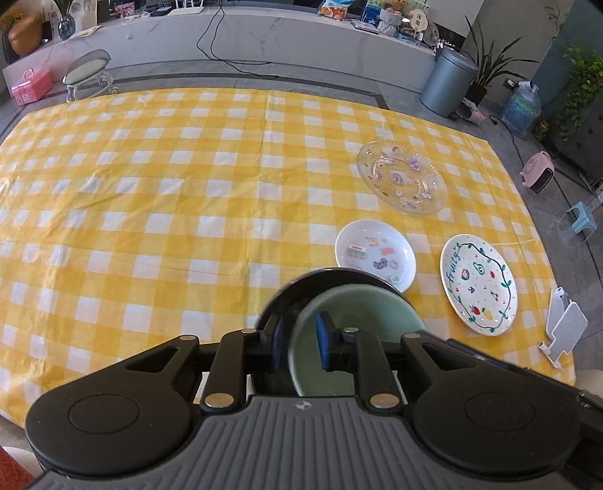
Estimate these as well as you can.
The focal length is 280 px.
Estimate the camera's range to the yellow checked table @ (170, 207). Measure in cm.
About 30.3 cm
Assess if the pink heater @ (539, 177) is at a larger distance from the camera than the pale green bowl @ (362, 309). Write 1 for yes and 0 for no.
1
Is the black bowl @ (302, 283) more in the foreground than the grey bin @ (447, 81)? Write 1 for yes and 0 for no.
1
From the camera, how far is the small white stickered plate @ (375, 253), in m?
About 0.318 m
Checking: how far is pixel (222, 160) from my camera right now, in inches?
About 13.9 in
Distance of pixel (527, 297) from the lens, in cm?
About 33.5 cm
